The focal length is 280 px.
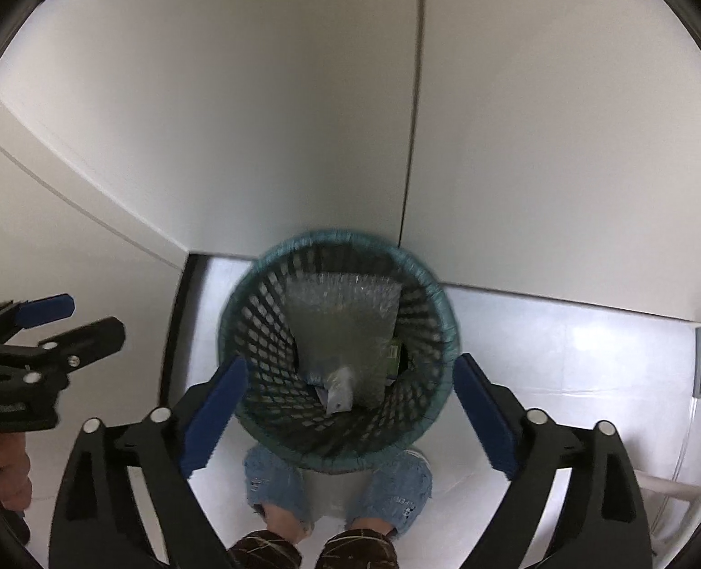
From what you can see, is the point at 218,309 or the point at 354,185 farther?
the point at 218,309

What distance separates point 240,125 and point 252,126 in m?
0.01

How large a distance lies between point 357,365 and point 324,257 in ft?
0.65

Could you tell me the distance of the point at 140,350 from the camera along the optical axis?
0.43 meters

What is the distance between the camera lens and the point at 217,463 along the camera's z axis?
0.49 meters

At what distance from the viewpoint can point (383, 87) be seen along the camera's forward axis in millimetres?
128

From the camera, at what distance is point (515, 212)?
210 mm

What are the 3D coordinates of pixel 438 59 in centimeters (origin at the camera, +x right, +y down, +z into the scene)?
(4.4, -11.2, 10.1)

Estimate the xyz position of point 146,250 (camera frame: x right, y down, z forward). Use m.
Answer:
(-0.375, -0.062, 0.413)

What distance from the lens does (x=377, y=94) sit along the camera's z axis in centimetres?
13.4

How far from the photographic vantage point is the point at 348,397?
45.7cm

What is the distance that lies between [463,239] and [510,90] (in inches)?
7.55

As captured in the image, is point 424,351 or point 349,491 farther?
point 349,491

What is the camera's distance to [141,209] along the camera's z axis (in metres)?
0.34

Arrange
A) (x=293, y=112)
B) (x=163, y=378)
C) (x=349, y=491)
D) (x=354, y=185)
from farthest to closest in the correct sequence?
(x=163, y=378) > (x=349, y=491) > (x=354, y=185) > (x=293, y=112)

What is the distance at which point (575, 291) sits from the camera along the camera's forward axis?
343mm

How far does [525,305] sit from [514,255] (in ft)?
0.96
